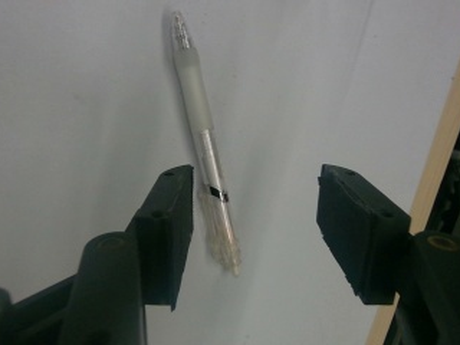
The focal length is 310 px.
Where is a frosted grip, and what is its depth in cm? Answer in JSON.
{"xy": [194, 95], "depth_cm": 14.9}
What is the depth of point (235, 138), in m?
0.177
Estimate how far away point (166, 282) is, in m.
0.075
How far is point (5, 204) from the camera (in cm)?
12.8
